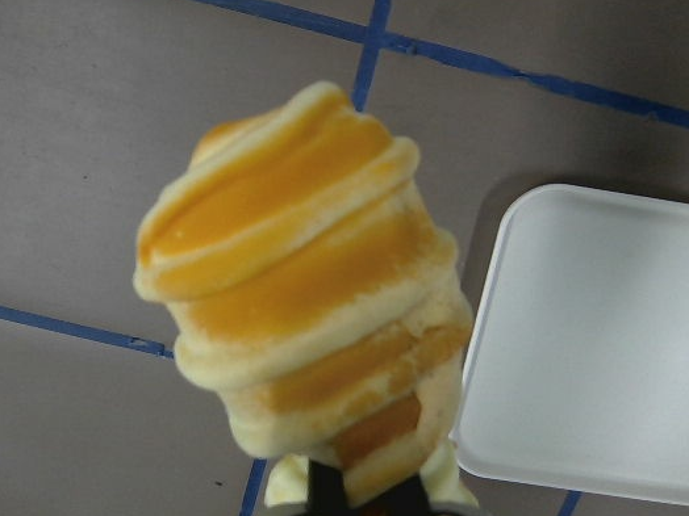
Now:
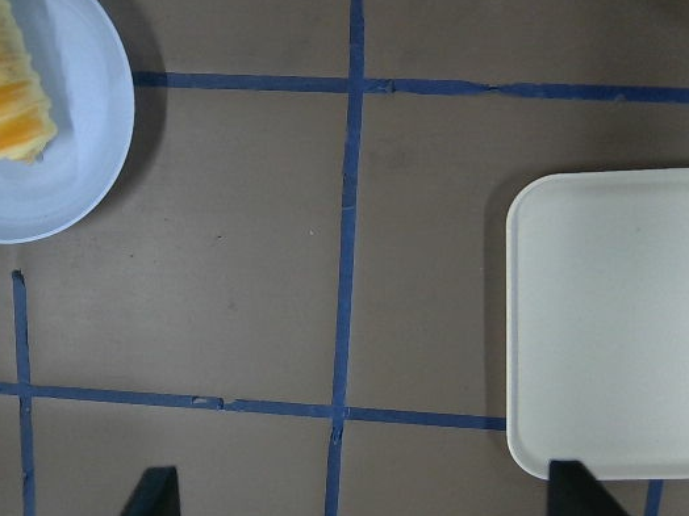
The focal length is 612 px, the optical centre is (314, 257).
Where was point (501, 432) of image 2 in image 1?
hidden
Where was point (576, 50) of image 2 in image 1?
[622, 52]
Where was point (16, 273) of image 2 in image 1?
out of view
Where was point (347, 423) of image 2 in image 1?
hidden
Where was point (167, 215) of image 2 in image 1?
[132, 141]
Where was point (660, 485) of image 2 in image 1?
[578, 495]
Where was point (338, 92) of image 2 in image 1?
[353, 41]
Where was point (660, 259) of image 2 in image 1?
[642, 288]
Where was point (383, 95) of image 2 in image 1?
[402, 55]
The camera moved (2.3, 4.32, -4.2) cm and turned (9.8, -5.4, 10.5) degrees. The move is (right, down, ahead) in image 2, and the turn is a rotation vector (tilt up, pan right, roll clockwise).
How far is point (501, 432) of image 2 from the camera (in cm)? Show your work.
Match in image 1: hidden, so can't triangulate
Depth by eye ≈ 45.2 cm
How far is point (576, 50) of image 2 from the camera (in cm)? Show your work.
Match in image 1: (622, 52)
Lens distortion: small
Without the rotation = (622, 52) rotated by (-9.8, 5.4, -10.5) degrees = (646, 99)
Shift in x = 646 − 576 = 70 px
Pixels from centre = 646 − 314 = 332 px
Depth = (focal length × move right − pixels from centre × move ahead) ÷ shift = (612 × 2.3 − 332 × (-4.2)) ÷ 70 = (1407.6 − (-1394.4)) ÷ 70 = 2802 ÷ 70 = 40.0 cm
